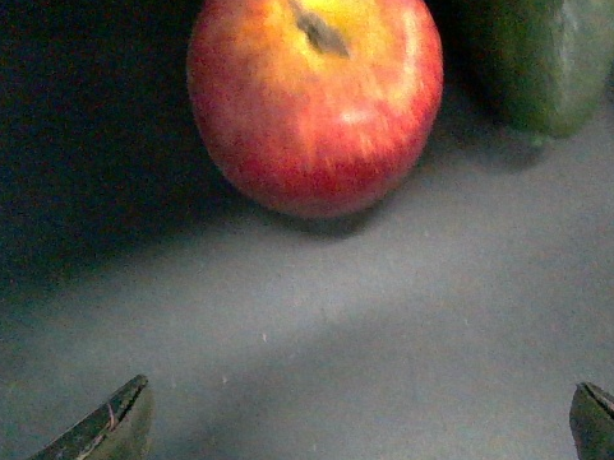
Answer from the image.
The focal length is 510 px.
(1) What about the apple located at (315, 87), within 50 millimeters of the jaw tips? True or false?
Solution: false
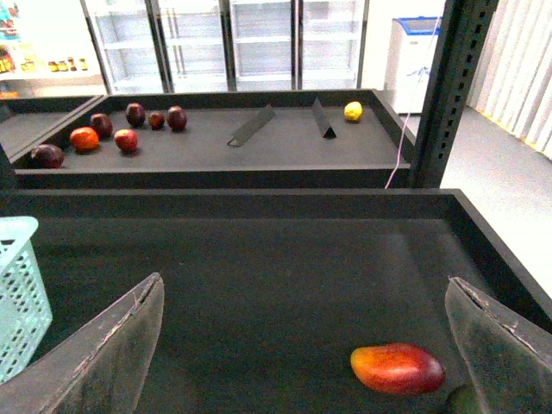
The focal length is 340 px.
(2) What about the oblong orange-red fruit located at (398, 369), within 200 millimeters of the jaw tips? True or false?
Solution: false
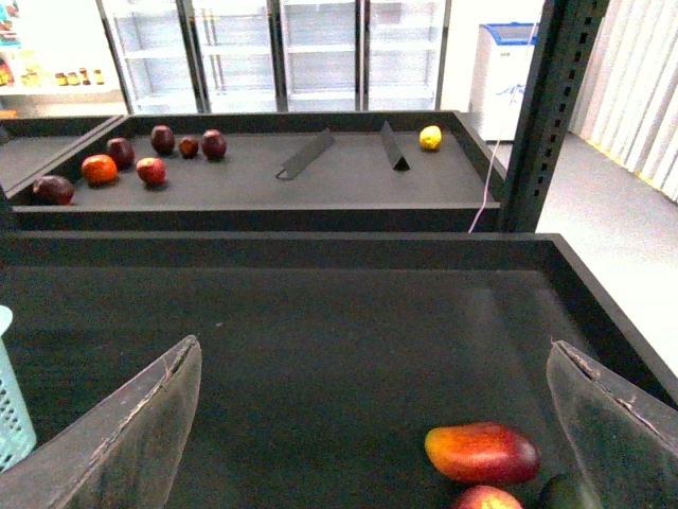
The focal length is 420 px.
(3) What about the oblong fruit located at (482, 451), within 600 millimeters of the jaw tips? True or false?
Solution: true
